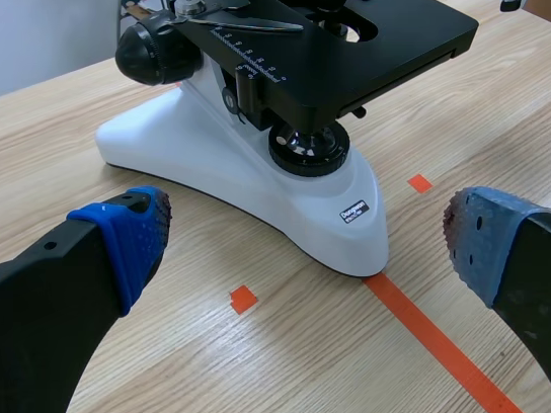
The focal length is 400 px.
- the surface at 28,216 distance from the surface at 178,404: 23.1 centimetres.
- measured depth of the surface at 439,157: 43.5 centimetres.
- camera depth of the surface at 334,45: 24.7 centimetres.
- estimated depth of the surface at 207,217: 37.6 centimetres.
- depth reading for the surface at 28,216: 37.3 centimetres.
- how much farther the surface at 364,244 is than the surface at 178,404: 4.3 centimetres.
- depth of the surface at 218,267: 34.4 centimetres.
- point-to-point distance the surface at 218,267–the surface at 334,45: 20.1 centimetres.
